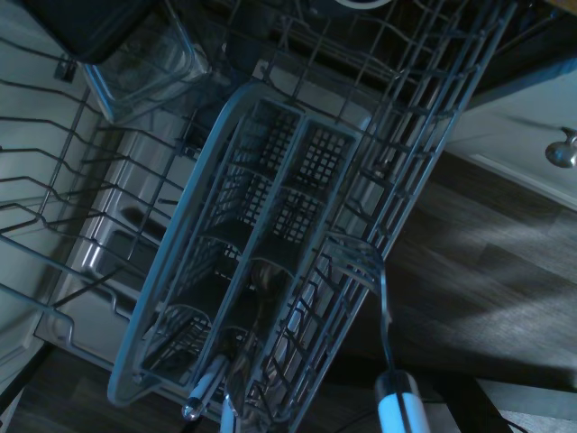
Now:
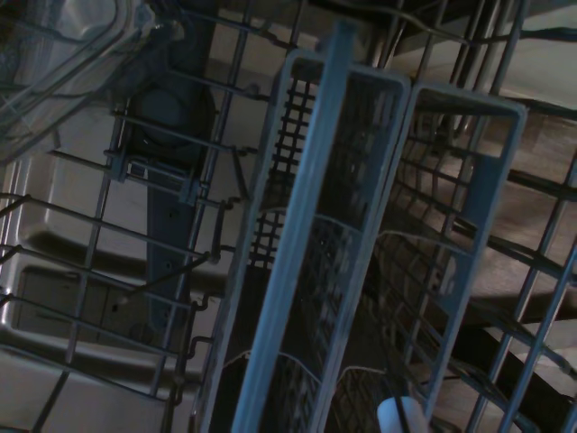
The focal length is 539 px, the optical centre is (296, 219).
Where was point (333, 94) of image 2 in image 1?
[233, 100]
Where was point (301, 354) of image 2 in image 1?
[240, 247]
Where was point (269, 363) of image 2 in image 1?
[192, 187]
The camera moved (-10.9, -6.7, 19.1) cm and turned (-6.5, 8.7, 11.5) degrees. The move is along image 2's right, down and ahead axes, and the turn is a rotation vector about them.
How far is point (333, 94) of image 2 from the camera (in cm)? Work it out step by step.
In image 1: (233, 100)
Lens distortion: small
With the camera's turn undone = (233, 100) rotated by (6.5, -8.7, -11.5) degrees = (114, 54)
Shift in x = 114 − 333 = -219 px
Pixels from centre = 114 − 296 = -182 px
Depth = (focal length × move right − pixels from centre × move ahead) ÷ shift = (539 × (-10.9) − (-182) × 19.1) ÷ (-219) = (-5875.1 − (-3476.2)) ÷ (-219) = -2398.9 ÷ (-219) = 11.0 cm
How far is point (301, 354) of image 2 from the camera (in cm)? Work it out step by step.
In image 1: (240, 247)
Lens distortion: small
With the camera's turn undone = (240, 247) rotated by (6.5, -8.7, -11.5) degrees = (157, 205)
Shift in y = 205 − 354 = -149 px
Pixels from centre = 205 − 219 = -14 px
Depth = (focal length × move down − pixels from centre × move ahead) ÷ shift = (539 × (-6.7) − (-14) × 19.1) ÷ (-149) = (-3611.3 − (-267.4)) ÷ (-149) = -3343.9 ÷ (-149) = 22.4 cm
